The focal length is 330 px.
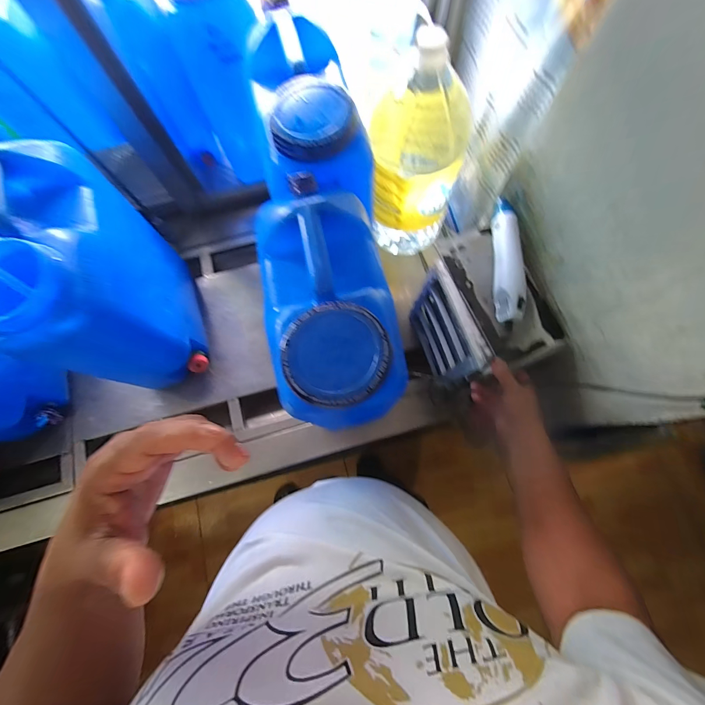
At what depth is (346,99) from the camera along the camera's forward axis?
45.3cm

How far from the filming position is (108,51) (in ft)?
1.883

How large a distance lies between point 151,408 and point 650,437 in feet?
6.478

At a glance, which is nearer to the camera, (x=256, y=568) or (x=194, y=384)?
(x=256, y=568)

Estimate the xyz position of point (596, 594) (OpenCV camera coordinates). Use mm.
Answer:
(250, 247, 336)

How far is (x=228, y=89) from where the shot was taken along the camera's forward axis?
0.765 m

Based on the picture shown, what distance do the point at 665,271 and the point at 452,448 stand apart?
115.2 cm

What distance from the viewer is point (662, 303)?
0.380m

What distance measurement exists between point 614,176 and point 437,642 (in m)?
0.498

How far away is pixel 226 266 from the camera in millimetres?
895

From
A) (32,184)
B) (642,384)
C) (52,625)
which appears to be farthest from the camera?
(32,184)

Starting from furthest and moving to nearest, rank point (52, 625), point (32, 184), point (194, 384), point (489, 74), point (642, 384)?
point (194, 384), point (489, 74), point (32, 184), point (642, 384), point (52, 625)

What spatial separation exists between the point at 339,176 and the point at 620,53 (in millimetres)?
345

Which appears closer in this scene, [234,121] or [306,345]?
[306,345]

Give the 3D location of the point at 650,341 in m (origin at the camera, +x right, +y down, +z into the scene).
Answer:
(0.371, -0.013, 0.408)

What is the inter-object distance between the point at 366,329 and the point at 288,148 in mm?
299

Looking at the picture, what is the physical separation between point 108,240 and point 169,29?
483mm

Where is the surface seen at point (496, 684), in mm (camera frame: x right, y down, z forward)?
(81, 189, 186)

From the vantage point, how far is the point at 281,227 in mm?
433

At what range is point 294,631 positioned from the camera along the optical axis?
236 mm

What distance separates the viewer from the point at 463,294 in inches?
22.32

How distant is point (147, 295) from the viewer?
55.5 cm

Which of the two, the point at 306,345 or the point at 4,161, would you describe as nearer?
the point at 306,345
